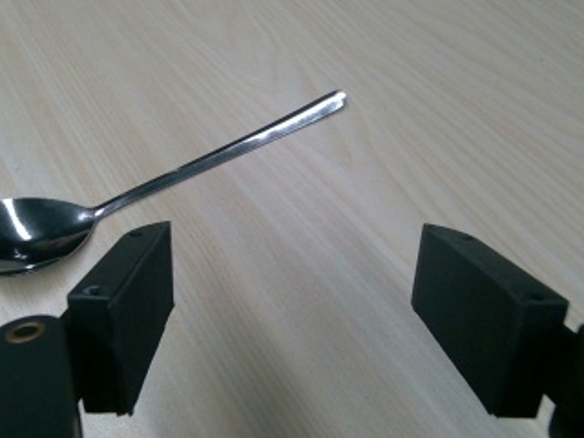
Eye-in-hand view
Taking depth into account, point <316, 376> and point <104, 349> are 10.1 centimetres apart.
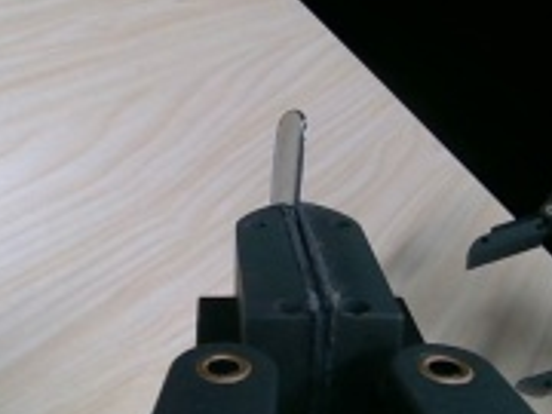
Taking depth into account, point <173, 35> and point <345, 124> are 13.2 centimetres apart.
